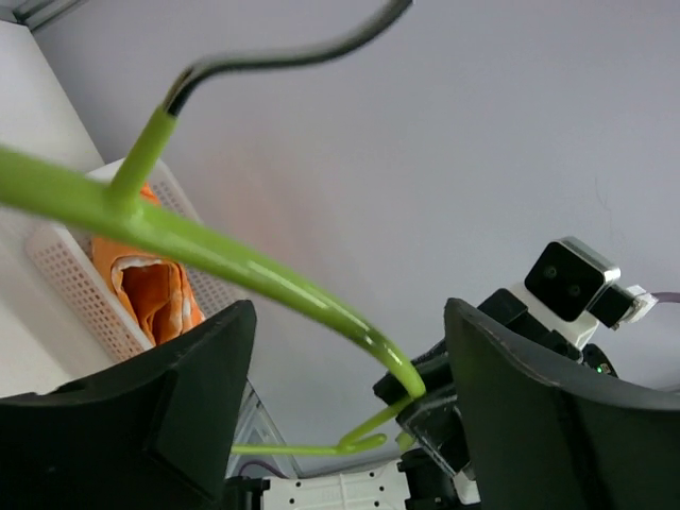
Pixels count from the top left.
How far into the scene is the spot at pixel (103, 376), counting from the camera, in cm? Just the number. 8.1
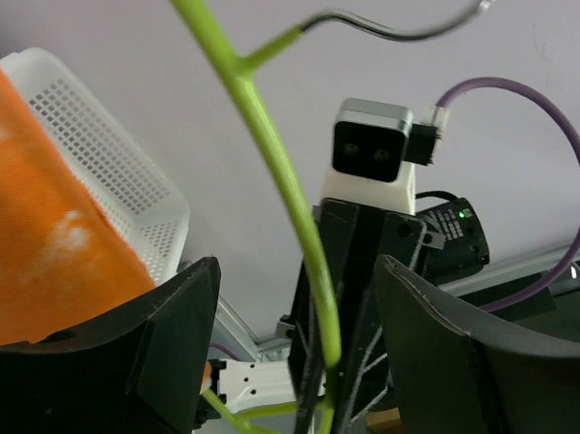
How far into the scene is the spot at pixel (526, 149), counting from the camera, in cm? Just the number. 62.4
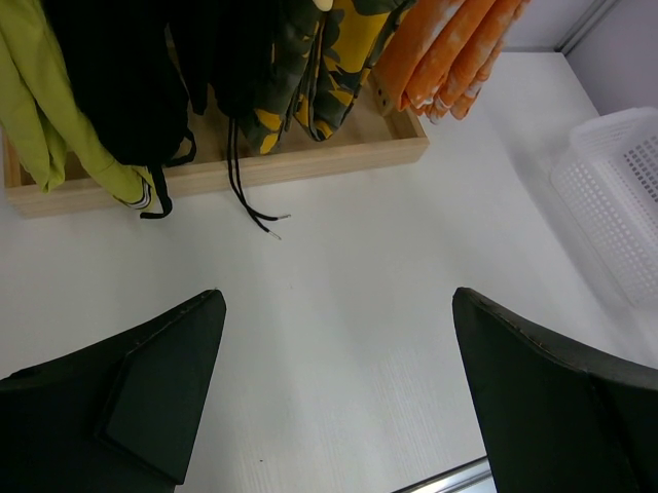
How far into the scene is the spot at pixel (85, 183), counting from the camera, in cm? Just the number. 47.3
